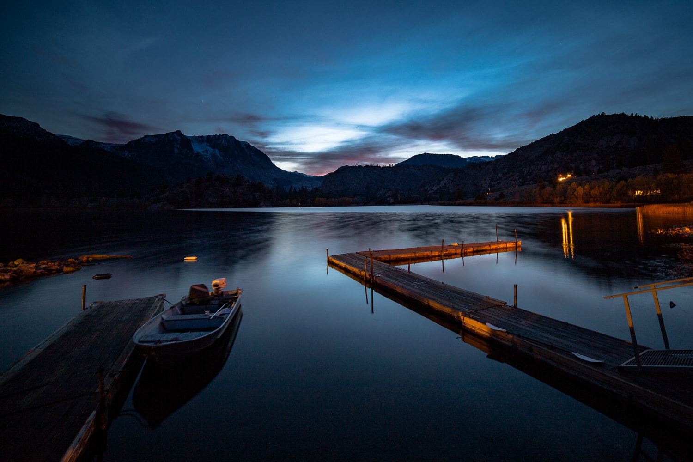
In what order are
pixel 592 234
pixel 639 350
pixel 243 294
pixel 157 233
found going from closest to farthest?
pixel 639 350
pixel 243 294
pixel 592 234
pixel 157 233

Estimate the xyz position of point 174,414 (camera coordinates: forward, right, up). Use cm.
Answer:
(881, -493, -527)

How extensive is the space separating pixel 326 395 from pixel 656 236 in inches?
2177

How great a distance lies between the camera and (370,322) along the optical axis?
15.9 m

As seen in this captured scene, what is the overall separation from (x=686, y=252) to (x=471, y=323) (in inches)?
1327

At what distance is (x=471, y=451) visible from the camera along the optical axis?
729 cm

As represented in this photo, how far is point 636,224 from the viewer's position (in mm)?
61188

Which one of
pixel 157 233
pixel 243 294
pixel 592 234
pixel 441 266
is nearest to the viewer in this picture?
pixel 243 294

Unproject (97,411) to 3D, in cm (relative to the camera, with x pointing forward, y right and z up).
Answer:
(745, -606, -439)

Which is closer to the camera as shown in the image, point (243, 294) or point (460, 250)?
point (243, 294)

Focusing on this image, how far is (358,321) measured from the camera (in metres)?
16.1

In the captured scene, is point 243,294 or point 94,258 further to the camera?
point 94,258

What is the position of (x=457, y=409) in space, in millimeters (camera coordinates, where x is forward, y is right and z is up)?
(8867, 3201, -5153)

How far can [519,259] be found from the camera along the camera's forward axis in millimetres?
32312

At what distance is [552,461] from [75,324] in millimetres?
16631

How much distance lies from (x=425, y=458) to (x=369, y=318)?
935 centimetres

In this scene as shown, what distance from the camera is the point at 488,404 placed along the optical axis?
357 inches

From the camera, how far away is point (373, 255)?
30.3 meters

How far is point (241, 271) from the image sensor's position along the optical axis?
2909cm

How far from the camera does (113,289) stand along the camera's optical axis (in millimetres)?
22266

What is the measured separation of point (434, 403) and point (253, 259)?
99.1 feet

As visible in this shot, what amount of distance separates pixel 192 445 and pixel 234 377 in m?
3.16

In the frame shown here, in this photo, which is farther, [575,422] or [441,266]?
[441,266]
